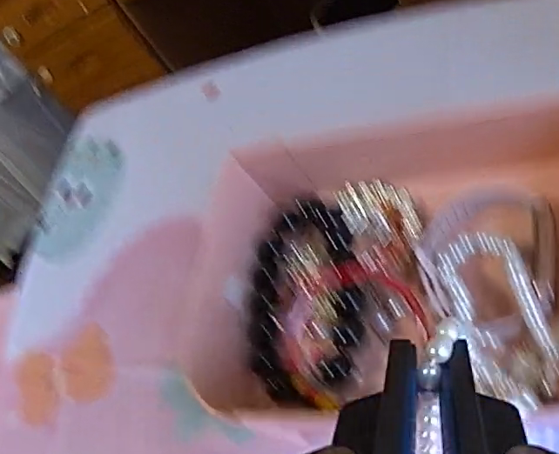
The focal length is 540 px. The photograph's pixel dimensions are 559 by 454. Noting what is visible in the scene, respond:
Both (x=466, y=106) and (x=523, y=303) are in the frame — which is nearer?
(x=523, y=303)

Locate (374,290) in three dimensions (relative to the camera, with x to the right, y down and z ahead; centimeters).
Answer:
(4.0, 2.7, 22.3)

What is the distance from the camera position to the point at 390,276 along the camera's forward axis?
0.720ft

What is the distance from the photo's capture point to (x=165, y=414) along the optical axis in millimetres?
271

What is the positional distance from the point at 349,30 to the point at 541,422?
0.952ft

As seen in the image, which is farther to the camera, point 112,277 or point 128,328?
point 112,277

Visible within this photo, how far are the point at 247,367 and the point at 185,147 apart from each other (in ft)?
0.604

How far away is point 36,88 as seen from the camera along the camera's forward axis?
1157 millimetres

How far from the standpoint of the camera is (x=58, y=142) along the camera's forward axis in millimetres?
1281

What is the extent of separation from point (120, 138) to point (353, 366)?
0.979 ft

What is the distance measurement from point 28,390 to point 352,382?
10.12 inches

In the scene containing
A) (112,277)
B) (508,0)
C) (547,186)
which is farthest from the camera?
(112,277)

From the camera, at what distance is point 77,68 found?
1083mm

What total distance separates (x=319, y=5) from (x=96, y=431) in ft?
3.609

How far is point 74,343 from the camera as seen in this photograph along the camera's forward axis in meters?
0.337

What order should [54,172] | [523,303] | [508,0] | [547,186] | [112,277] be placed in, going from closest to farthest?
1. [523,303]
2. [547,186]
3. [508,0]
4. [112,277]
5. [54,172]

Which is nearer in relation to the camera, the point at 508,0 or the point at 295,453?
the point at 295,453

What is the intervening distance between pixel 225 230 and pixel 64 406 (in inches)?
6.89

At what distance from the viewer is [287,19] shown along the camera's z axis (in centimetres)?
127.4

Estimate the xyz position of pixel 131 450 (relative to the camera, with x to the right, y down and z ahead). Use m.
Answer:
(-0.089, 0.121, 0.271)

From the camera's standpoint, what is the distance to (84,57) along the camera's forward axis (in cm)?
105.1

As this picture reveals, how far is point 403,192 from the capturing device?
253mm

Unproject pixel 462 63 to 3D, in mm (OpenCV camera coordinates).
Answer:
(103, -96, 285)
